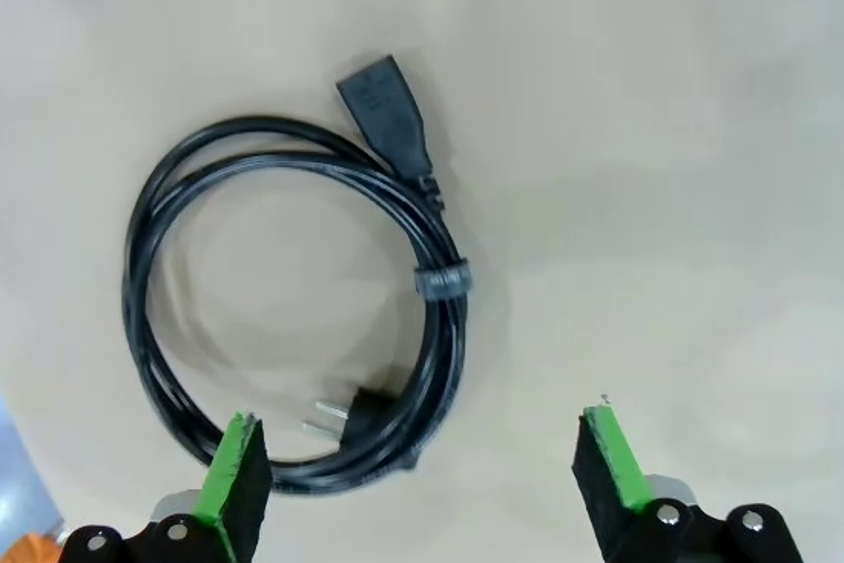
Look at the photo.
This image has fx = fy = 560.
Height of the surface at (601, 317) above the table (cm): 0
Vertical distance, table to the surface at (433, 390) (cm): 3
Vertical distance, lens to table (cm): 21
